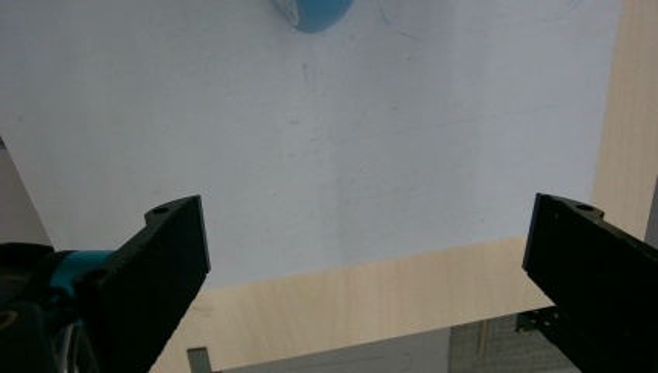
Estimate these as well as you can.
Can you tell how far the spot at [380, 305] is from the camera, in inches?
About 14.3 in.
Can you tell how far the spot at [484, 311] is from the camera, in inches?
About 15.3 in.
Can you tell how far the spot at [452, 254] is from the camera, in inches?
About 13.9 in.
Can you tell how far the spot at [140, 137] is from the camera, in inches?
About 10.5 in.
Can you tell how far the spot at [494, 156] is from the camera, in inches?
About 12.1 in.
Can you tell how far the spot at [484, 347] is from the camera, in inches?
About 57.2 in.
